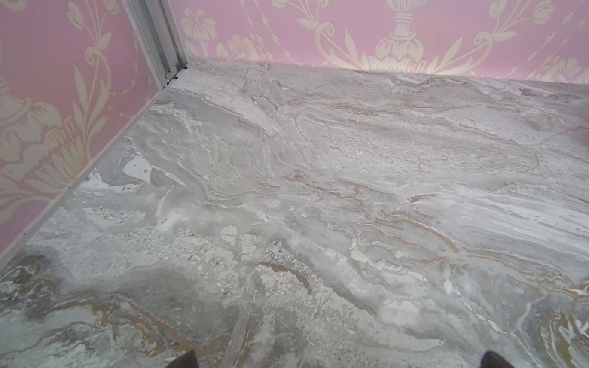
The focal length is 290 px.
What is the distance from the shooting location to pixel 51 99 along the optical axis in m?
0.32

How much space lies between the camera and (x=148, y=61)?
1.450ft

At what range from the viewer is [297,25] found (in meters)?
0.40

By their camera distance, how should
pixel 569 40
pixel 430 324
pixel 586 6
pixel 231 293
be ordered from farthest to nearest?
1. pixel 569 40
2. pixel 586 6
3. pixel 231 293
4. pixel 430 324

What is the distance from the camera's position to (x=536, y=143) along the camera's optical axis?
0.828 feet

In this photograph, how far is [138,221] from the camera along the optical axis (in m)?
0.23

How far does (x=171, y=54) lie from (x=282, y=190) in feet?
1.02

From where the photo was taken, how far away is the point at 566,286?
157 millimetres

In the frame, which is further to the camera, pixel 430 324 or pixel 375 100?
pixel 375 100

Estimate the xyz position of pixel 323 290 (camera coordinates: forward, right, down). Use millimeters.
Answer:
(174, 19, 62)

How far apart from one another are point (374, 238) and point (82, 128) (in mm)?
330

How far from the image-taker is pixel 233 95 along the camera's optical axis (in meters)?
0.35

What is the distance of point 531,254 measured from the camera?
174 millimetres

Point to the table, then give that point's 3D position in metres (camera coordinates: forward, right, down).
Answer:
(358,251), at (0.191, 0.045, 0.043)

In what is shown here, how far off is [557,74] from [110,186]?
0.53 metres

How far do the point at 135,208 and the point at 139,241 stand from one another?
0.109 ft

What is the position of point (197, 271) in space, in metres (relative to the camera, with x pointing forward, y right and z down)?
(0.194, -0.060, 0.053)

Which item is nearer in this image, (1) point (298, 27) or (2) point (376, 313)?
(2) point (376, 313)
